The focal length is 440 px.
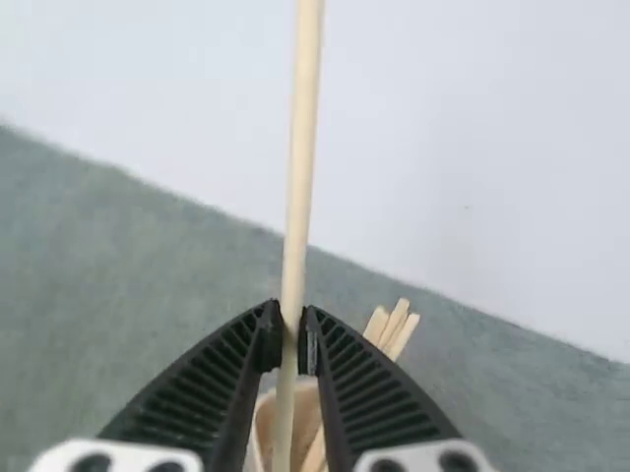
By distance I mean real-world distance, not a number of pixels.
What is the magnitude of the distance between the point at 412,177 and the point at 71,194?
39.8 centimetres

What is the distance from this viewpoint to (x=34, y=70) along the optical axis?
488 mm

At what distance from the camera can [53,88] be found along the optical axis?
49.5 cm

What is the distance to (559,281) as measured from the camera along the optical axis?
477mm

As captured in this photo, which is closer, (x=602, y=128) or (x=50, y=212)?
(x=602, y=128)

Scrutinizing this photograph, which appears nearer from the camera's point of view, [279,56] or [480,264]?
[279,56]

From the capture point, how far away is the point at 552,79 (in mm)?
354

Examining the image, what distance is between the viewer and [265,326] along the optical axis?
0.115m

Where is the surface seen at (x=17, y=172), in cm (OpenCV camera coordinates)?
(-37.0, -7.7, 53.5)

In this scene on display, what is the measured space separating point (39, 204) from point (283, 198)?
278 millimetres

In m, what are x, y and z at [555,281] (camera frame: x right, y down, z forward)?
(0.248, 0.048, 0.479)

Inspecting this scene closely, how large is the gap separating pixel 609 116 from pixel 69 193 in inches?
22.12

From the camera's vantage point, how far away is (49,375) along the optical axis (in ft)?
1.241

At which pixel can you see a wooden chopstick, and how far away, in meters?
(304, 147), 0.115 meters

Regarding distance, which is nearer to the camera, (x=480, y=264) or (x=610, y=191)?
(x=610, y=191)

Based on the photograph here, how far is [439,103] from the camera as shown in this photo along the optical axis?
39.2cm

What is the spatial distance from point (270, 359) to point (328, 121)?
0.348 m

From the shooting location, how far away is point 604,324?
497mm
